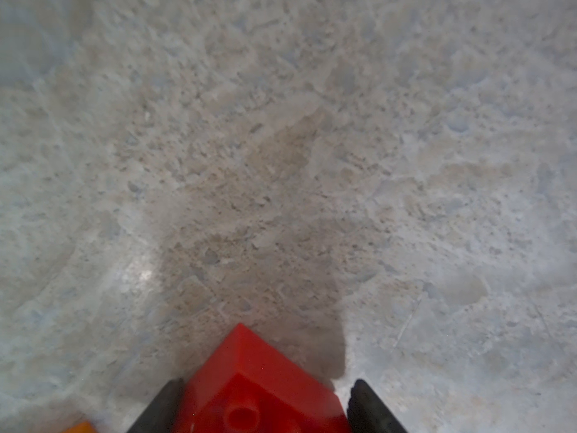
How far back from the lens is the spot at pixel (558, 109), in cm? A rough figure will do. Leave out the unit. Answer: 9
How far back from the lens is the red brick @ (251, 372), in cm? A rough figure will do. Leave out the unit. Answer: 7
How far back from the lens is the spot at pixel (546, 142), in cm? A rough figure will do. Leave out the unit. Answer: 9
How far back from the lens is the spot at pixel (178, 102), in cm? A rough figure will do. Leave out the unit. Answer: 7
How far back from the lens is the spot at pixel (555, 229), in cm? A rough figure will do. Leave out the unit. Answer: 10
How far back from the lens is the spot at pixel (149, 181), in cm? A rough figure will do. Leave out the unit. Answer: 7
